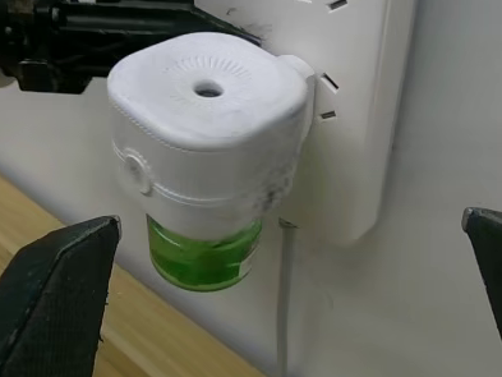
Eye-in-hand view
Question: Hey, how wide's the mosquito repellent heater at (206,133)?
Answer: Maybe 2.0 in.

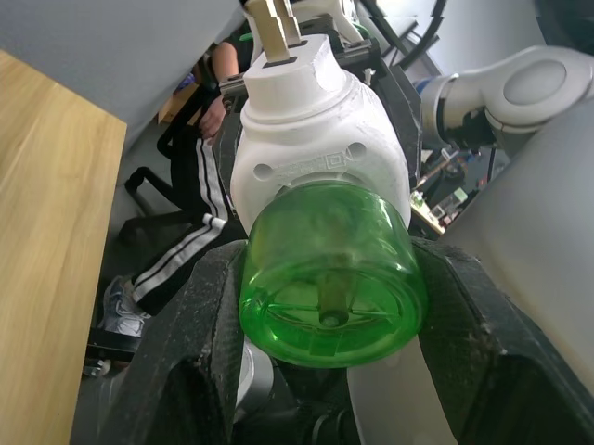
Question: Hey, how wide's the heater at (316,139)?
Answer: Maybe 2.0 in.

